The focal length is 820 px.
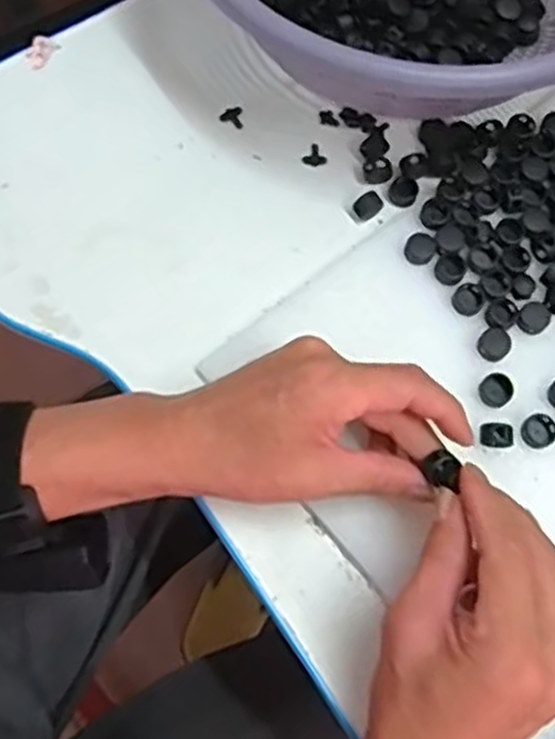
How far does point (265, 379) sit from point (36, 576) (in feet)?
0.505

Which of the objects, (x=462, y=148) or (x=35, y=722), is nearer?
(x=462, y=148)

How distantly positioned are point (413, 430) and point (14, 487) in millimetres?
183

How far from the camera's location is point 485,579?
0.341 m

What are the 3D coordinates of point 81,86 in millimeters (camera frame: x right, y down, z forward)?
(-123, -177, 501)

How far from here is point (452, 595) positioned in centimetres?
35.2

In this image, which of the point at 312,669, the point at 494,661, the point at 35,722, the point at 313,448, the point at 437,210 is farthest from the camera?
the point at 35,722

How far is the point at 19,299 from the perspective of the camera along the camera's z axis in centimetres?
46.2

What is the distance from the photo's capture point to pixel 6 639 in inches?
21.08

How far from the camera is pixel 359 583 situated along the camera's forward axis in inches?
16.69

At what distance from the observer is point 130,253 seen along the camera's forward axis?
0.474 meters

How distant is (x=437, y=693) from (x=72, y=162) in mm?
347

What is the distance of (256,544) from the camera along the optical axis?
42.6 centimetres

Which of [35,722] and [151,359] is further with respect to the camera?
[35,722]

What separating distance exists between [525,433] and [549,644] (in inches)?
4.96

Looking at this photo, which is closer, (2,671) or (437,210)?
(437,210)

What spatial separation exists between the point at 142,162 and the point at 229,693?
341 mm

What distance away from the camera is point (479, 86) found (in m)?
0.387

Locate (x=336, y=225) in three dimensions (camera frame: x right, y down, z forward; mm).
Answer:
(35, -86, 476)

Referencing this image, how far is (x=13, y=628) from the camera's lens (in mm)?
537

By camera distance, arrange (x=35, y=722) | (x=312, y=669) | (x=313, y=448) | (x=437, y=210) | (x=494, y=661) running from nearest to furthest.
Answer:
(x=494, y=661) → (x=313, y=448) → (x=312, y=669) → (x=437, y=210) → (x=35, y=722)

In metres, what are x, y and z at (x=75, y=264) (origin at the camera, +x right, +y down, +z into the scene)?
(-0.116, -0.061, 0.472)

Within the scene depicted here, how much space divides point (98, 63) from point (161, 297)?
6.41 inches
